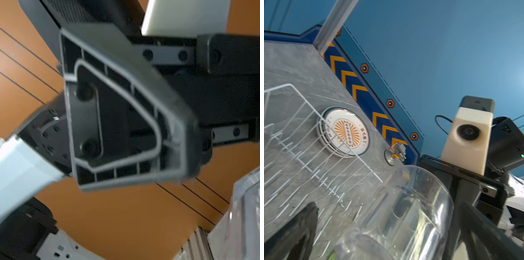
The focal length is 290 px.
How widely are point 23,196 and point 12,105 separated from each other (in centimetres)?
43.9

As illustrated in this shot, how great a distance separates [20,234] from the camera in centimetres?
43.7

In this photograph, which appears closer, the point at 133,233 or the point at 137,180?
the point at 137,180

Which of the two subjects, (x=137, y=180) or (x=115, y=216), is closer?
(x=137, y=180)

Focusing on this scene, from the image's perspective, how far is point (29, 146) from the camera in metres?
0.29

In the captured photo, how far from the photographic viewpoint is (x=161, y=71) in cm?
15.9

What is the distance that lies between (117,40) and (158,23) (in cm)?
4.9

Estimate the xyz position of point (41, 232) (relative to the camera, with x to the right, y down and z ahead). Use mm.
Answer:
(-114, 134, 456)

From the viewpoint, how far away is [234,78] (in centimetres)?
16.1

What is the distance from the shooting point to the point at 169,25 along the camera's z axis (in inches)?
6.07

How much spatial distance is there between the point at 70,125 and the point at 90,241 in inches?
29.76

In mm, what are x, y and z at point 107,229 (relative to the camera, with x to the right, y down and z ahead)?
(-50, 249, 813)

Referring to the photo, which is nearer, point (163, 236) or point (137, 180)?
point (137, 180)

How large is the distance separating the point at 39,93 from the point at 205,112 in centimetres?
61.9

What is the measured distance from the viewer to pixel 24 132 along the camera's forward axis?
284 millimetres

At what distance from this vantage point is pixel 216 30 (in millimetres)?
156

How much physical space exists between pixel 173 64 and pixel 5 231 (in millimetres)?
356

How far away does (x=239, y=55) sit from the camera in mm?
150

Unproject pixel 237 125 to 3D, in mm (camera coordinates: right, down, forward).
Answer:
(68, -3, 175)

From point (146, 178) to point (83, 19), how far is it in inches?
5.60

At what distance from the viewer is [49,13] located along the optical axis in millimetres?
217
